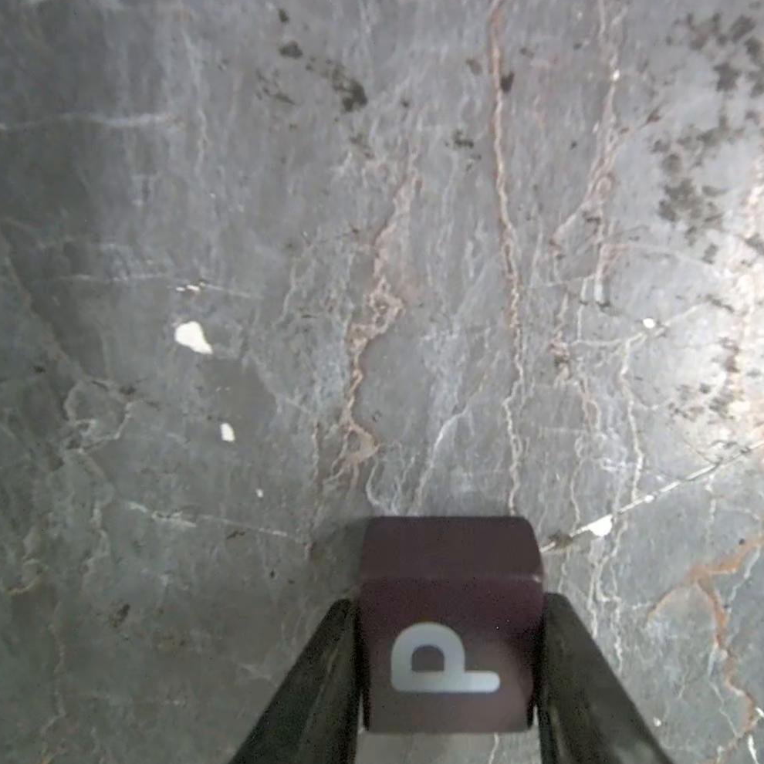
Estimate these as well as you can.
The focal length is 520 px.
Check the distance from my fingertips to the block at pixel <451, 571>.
2.1 cm
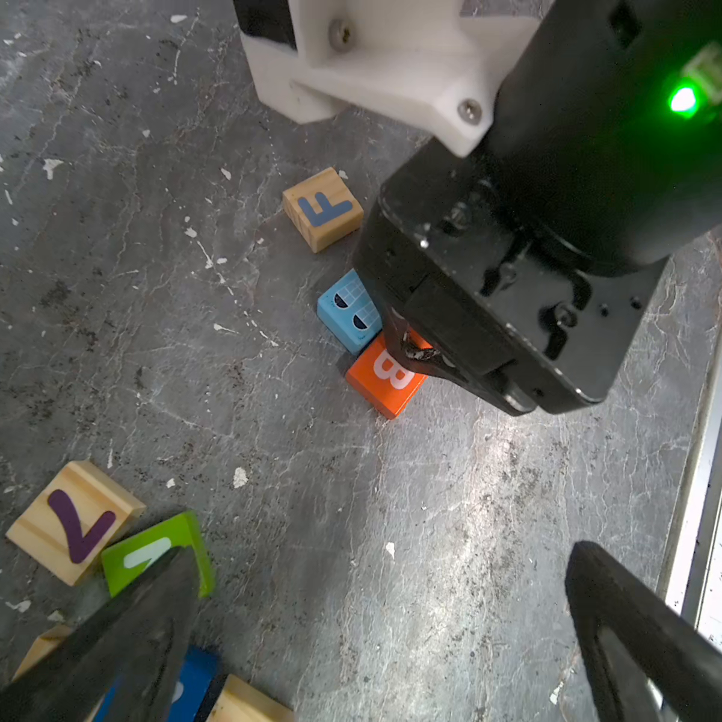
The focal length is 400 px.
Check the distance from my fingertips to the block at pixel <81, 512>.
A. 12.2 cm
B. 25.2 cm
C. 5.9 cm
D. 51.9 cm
A
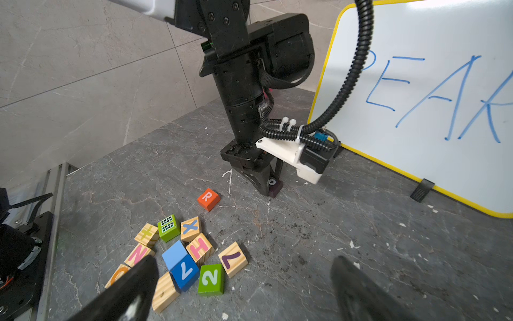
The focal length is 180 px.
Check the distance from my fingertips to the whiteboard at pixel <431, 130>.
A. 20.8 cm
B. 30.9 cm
B
